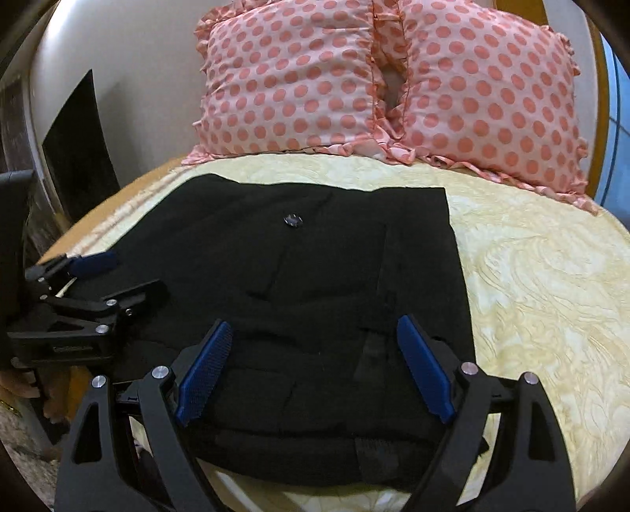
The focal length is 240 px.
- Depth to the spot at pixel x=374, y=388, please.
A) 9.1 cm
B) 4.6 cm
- A) 9.1 cm
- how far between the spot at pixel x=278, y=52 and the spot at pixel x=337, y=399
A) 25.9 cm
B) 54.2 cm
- B) 54.2 cm
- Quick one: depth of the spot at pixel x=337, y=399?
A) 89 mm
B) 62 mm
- A) 89 mm
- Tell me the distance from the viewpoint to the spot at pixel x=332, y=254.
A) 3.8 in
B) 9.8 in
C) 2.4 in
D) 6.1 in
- D) 6.1 in
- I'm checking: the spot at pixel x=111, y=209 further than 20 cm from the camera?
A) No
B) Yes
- B) Yes
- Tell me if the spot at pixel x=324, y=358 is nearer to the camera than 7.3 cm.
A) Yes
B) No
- B) No
